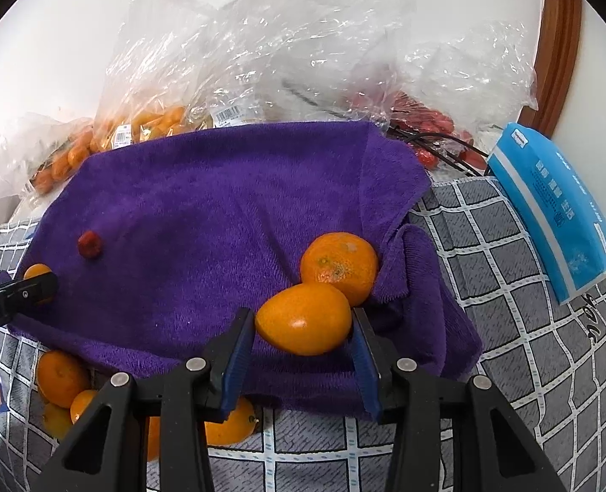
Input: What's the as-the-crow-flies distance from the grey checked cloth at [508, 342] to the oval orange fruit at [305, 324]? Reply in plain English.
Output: 13.7 centimeters
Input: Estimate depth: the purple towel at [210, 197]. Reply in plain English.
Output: 20.8 centimeters from the camera.
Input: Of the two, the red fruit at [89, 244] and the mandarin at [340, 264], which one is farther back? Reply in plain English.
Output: Farther: the red fruit
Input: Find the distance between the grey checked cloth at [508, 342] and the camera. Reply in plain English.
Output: That's 12.0 centimeters.
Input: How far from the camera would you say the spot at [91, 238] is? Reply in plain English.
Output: Looks like 16.6 centimeters.
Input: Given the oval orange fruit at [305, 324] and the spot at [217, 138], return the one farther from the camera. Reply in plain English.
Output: The spot at [217, 138] sits farther back.
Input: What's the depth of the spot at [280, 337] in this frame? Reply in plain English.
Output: Its depth is about 9.3 centimeters.
